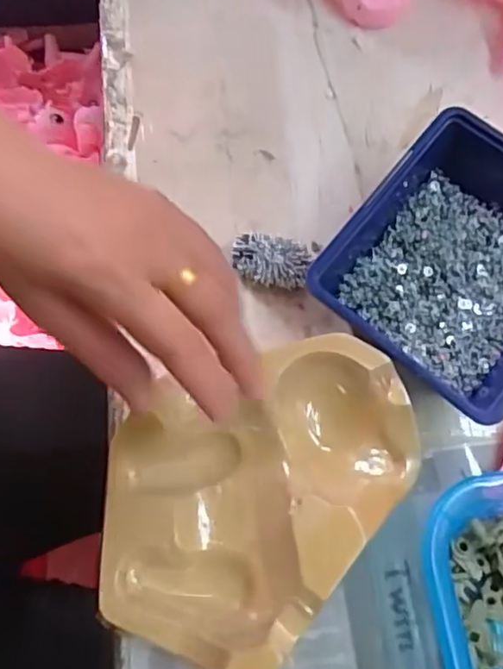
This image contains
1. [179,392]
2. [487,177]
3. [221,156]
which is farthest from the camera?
[221,156]

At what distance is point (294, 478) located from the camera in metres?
0.37

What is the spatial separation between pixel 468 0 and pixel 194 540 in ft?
1.65

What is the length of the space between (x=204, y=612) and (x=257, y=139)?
1.092ft

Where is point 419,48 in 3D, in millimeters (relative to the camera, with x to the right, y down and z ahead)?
(144, -245, 495)

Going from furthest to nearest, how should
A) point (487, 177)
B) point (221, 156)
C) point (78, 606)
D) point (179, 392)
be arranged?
point (78, 606)
point (221, 156)
point (487, 177)
point (179, 392)

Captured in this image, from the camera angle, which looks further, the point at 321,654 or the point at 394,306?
the point at 394,306

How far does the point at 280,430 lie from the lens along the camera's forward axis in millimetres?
370

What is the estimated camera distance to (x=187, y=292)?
24.7 centimetres

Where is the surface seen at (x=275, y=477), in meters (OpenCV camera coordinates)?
(0.014, 0.081, 0.367)

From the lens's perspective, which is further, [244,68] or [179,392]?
[244,68]

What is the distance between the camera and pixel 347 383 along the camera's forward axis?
0.37m

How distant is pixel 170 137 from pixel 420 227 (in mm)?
206

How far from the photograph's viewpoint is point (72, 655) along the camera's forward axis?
53.1 centimetres

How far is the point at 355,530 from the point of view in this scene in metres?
0.34

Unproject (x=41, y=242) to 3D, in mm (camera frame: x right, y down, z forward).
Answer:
(-83, -37, 242)

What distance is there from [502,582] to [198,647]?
0.17 meters

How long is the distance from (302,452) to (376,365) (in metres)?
0.07

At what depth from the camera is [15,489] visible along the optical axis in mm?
554

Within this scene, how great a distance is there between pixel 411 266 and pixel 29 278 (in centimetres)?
26.9

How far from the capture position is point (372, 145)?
475 mm

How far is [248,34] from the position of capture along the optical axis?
20.14 inches
